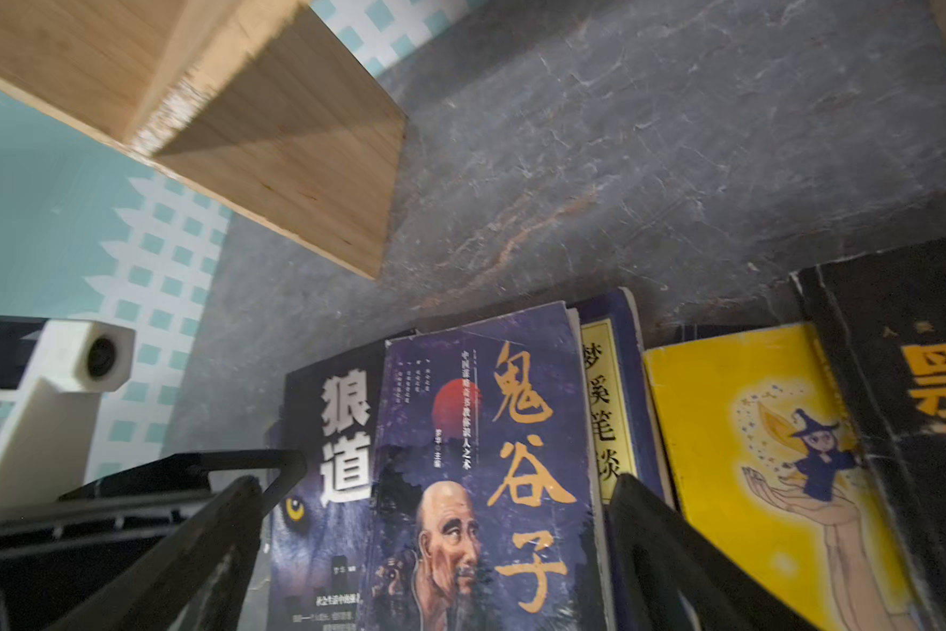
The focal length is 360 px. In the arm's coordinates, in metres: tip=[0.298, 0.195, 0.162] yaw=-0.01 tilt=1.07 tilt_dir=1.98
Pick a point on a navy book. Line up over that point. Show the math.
Navy book: pixel (607, 401)
Where the gripper would land: (575, 491)
Error right in the picture ~ 0.022 m
Error up in the picture ~ 0.042 m
Picture right, in the arm's axes = (cos(yaw), sin(yaw)) = (cos(-0.01), sin(-0.01)) = (1.000, -0.010)
Picture up, in the arm's axes = (-sin(yaw), cos(yaw)) = (0.010, 1.000)
Move = error right * picture right + error up * picture up = 0.022 * (1.000, -0.010) + 0.042 * (0.010, 1.000) = (0.022, 0.042) m
Target = tip + move = (0.298, 0.195) + (0.022, 0.042) = (0.320, 0.237) m
Distance to move = sqrt(0.022**2 + 0.042**2) = 0.047 m
Lined up to begin with (within 0.02 m)? 0.047 >= 0.02, so no
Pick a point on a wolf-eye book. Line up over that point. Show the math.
Wolf-eye book: pixel (337, 432)
Where the gripper would land: (575, 491)
Error right in the picture ~ -0.183 m
Error up in the picture ~ 0.040 m
Picture right, in the arm's axes = (cos(yaw), sin(yaw)) = (cos(-0.01), sin(-0.01)) = (1.000, -0.010)
Picture up, in the arm's axes = (-sin(yaw), cos(yaw)) = (0.010, 1.000)
Move = error right * picture right + error up * picture up = -0.183 * (1.000, -0.010) + 0.040 * (0.010, 1.000) = (-0.183, 0.042) m
Target = tip + move = (0.298, 0.195) + (-0.183, 0.042) = (0.115, 0.237) m
Distance to move = sqrt((-0.183)**2 + 0.042**2) = 0.188 m
Lined up to begin with (within 0.02 m)? 0.188 >= 0.02, so no
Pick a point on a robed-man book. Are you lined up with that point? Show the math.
Robed-man book: pixel (487, 432)
Where the gripper would land: (575, 491)
Error right in the picture ~ -0.047 m
Error up in the picture ~ 0.031 m
Picture right, in the arm's axes = (cos(yaw), sin(yaw)) = (cos(-0.01), sin(-0.01)) = (1.000, -0.010)
Picture up, in the arm's axes = (-sin(yaw), cos(yaw)) = (0.010, 1.000)
Move = error right * picture right + error up * picture up = -0.047 * (1.000, -0.010) + 0.031 * (0.010, 1.000) = (-0.047, 0.031) m
Target = tip + move = (0.298, 0.195) + (-0.047, 0.031) = (0.251, 0.226) m
Distance to move = sqrt((-0.047)**2 + 0.031**2) = 0.056 m
Lined up (within 0.02 m)? 0.056 >= 0.02, so no
